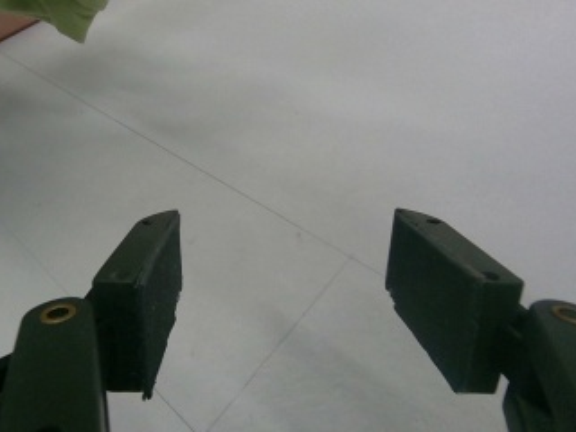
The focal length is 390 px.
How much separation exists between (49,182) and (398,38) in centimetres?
24.9

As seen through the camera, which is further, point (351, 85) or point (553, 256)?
point (351, 85)

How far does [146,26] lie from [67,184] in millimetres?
184

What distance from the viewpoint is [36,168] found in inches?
8.93

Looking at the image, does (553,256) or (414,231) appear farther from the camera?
(553,256)

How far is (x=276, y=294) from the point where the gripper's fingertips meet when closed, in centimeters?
6.1

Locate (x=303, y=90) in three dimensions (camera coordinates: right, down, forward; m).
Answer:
(0.009, -0.080, 0.253)

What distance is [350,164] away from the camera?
0.690 feet

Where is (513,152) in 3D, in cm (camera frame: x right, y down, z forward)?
(11.3, -3.2, 20.8)

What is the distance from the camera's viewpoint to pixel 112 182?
0.705 ft

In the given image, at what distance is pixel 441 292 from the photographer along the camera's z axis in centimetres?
8.2

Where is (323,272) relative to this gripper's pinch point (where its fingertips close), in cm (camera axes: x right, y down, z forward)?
(1.7, 1.8, 6.0)

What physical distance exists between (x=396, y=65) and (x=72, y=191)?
21.6 cm

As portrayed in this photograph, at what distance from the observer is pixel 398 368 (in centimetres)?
14.6

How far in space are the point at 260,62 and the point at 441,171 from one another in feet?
0.49

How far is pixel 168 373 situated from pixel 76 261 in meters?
0.08

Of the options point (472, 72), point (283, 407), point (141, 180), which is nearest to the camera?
point (283, 407)

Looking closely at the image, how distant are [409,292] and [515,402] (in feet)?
0.10

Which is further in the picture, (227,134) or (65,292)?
(227,134)

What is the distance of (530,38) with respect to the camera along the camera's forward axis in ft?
0.88

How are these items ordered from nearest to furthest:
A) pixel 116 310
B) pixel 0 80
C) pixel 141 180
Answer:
pixel 116 310
pixel 141 180
pixel 0 80

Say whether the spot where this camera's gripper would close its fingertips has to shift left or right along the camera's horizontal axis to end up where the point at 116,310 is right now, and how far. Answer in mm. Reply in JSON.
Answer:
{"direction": "left", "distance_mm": 28}

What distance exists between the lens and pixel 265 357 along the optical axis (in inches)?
5.95

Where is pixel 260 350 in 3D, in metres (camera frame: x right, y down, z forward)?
(-0.011, 0.053, 0.153)

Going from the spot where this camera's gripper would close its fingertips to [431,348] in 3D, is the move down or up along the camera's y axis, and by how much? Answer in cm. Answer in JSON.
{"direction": "down", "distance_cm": 2.2}

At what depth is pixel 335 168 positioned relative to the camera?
210mm

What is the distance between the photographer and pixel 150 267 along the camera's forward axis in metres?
0.07
